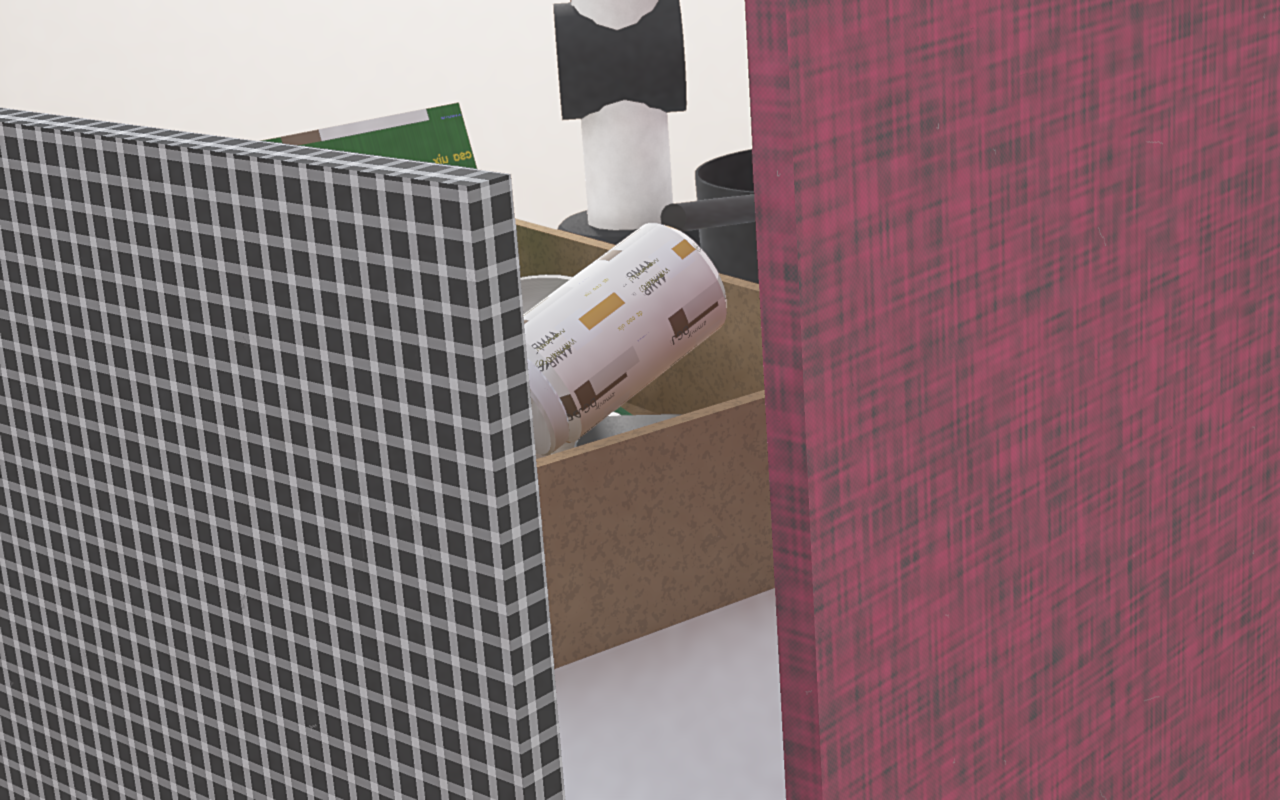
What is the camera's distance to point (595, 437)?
1431mm

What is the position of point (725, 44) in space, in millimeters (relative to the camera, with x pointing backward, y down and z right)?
(-4306, -685, 165)

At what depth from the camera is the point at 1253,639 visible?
124.2cm

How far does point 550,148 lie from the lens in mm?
4343

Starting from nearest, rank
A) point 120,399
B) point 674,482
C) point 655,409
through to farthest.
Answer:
point 120,399, point 674,482, point 655,409

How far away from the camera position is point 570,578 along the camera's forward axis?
4.062 feet

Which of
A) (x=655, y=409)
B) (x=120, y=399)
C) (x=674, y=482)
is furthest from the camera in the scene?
(x=655, y=409)

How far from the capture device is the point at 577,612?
4.089 feet

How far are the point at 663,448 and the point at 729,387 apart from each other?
1.035 feet

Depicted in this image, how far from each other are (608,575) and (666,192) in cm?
86.6

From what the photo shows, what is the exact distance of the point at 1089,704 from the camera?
1109 mm

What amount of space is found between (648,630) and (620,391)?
5.84 inches

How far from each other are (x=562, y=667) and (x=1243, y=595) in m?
0.38

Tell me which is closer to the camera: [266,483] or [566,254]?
[266,483]

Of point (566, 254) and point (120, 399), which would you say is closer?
point (120, 399)

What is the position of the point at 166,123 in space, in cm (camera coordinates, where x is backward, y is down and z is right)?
(-427.3, -52.9, -90.6)

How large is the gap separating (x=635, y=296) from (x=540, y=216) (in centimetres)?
306.9

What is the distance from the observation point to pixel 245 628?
886 millimetres

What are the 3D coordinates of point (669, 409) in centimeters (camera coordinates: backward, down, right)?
(-163.5, 0.7, 2.2)

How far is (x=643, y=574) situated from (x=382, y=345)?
51.2 cm

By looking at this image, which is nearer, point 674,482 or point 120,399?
point 120,399

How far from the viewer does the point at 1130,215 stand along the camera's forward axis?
106.2 cm

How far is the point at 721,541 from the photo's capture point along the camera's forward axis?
51.16 inches
